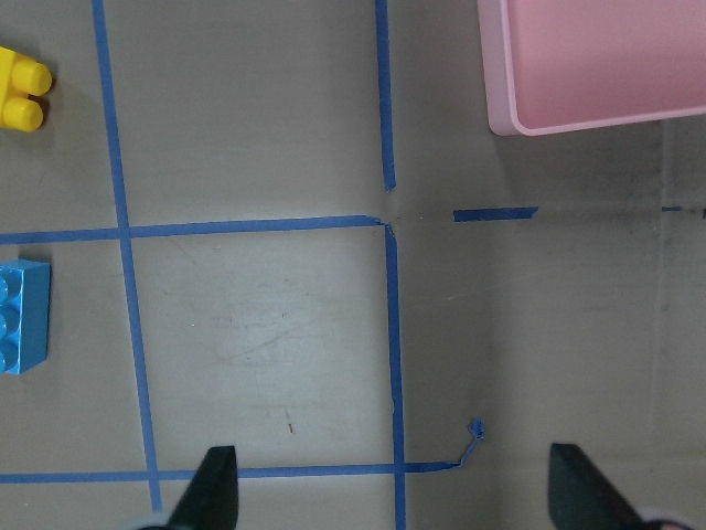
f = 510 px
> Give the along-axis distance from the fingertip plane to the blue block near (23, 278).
about 27.5 cm
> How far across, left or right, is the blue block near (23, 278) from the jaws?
29.7 cm to the left
